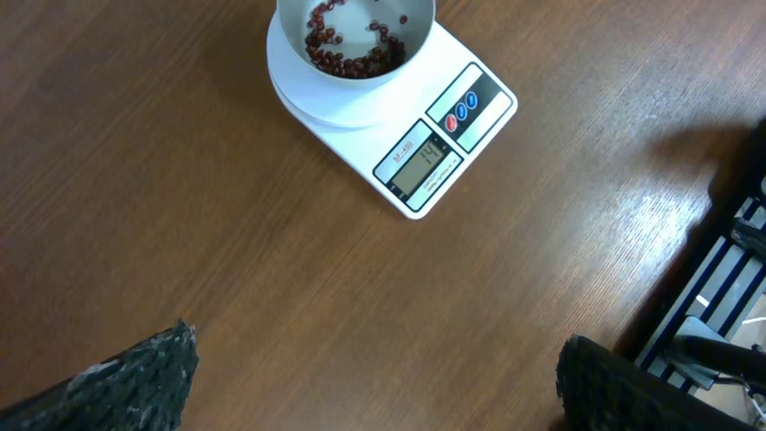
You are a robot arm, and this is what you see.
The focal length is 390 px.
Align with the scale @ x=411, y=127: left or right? right
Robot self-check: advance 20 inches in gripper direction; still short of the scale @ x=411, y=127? no
